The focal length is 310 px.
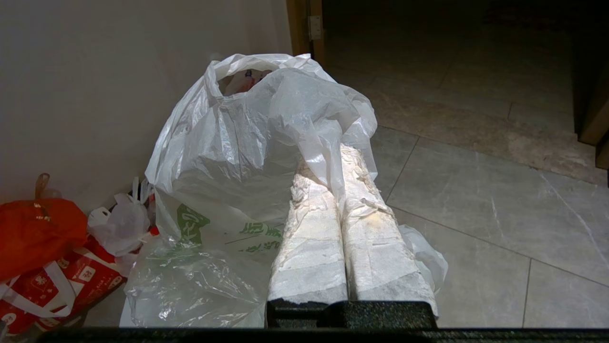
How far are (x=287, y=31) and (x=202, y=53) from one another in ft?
1.18

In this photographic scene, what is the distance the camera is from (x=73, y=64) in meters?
0.81

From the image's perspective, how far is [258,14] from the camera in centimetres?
121.2

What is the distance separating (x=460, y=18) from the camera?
1980 mm

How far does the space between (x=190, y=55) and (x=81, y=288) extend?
80.1cm

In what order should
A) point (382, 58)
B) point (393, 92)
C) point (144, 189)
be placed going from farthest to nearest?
1. point (382, 58)
2. point (393, 92)
3. point (144, 189)

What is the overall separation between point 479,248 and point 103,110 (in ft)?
3.79

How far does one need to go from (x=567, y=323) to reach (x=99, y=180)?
1.31m

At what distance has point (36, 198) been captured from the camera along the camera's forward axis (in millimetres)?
777

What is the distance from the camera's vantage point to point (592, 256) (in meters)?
0.81

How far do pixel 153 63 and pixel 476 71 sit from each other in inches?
56.17

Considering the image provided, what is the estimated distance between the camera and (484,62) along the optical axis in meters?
1.56

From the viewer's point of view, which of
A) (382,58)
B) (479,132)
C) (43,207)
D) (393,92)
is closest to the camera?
(43,207)

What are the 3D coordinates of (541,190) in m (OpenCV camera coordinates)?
(0.752, 0.059, 0.968)

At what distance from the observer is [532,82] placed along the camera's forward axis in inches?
54.88

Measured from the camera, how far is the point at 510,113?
4.090 ft

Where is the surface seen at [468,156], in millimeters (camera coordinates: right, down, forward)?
(587, -53, 1098)

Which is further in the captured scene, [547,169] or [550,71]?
[550,71]

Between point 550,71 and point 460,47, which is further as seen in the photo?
point 460,47

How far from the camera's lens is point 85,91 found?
2.794ft

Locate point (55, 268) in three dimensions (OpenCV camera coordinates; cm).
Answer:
(-57.6, 22.4, 70.8)

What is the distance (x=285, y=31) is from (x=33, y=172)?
3.165 feet

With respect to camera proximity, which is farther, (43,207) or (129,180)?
(129,180)
